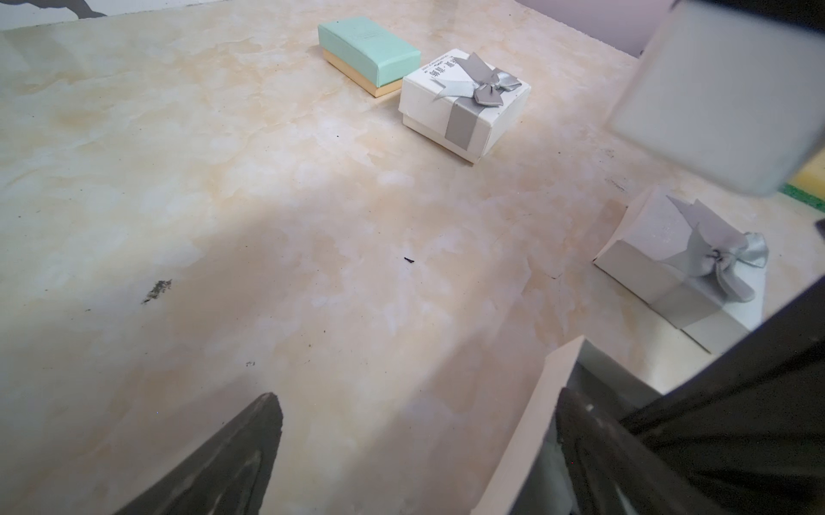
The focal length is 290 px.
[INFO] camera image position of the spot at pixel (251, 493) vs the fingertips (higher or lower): lower
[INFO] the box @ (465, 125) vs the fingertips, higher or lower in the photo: higher
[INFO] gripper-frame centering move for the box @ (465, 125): 3.5 cm to the right, then 6.7 cm up
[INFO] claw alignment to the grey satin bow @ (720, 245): 17.7 cm to the right, then 1.2 cm up
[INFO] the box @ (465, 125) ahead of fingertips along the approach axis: 15.4 cm
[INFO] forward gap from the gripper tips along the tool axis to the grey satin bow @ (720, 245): 8.7 cm
